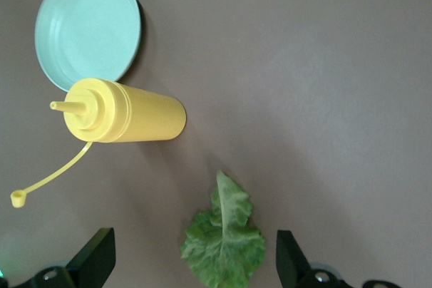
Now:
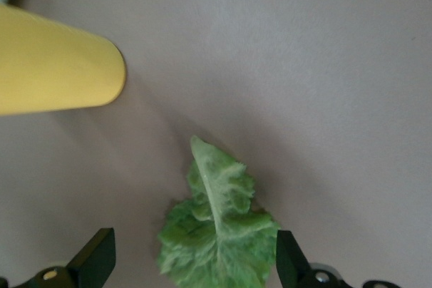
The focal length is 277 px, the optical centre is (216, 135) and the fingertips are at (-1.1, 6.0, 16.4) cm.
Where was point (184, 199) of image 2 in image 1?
[206, 209]
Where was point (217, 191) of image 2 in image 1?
[227, 207]
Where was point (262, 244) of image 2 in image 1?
[252, 251]
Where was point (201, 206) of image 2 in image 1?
[216, 216]
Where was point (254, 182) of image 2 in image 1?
[252, 206]
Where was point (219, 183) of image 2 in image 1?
[229, 202]
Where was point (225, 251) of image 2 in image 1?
[226, 249]
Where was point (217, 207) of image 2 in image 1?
[225, 218]
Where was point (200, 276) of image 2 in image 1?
[207, 264]
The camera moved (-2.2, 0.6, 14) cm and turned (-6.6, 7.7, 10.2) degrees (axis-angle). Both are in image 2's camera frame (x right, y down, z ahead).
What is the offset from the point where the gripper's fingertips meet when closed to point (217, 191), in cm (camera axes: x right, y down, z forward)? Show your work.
Match in image 1: (227, 207)
Lens distortion: small
With the camera's turn undone = (227, 207) rotated by (6.6, -7.7, -10.2) degrees = (200, 174)
Disparity in x = 200 - 217 = -17 px
Pixels from centre = 200 - 216 = -16 px
Depth = (focal length × move right - pixels from centre × move ahead) / disparity = (277 × (-2.2) - (-16) × 14) / (-17) = (-609.4 - (-224)) / (-17) = -385.4 / (-17) = 22.7 cm
Right of the camera = (x - centre x) × depth / focal length = (217 - 216) × 22.7 / 277 = 0.1 cm
Down from the camera = (y - centre y) × depth / focal length = (191 - 135) × 22.7 / 277 = 4.6 cm
Offset = (right, down, depth) - fingertips = (0.1, 4.6, 22.7) - (-1.1, 6.0, 16.4) = (1.2, -1.4, 6.3) cm
Is that point where the fingertips would close? no
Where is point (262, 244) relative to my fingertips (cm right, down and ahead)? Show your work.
Match in image 1: (252, 251)
Lens distortion: small
With the camera's turn undone = (252, 251) rotated by (6.6, -7.7, -10.2) degrees = (230, 210)
Disparity in y = 210 - 244 = -34 px
Pixels from centre = 210 - 135 = 75 px
Depth = (focal length × move down - pixels from centre × move ahead) / disparity = (277 × 0.6 - 75 × 14) / (-34) = (166.2 - 1050) / (-34) = -883.8 / (-34) = 26.0 cm
Right of the camera = (x - centre x) × depth / focal length = (262 - 216) × 26.0 / 277 = 4.3 cm
Down from the camera = (y - centre y) × depth / focal length = (244 - 135) × 26.0 / 277 = 10.2 cm
Offset = (right, down, depth) - fingertips = (4.3, 10.2, 26.0) - (-1.1, 6.0, 16.4) = (5.4, 4.2, 9.6) cm
Is that point where the fingertips would close? no
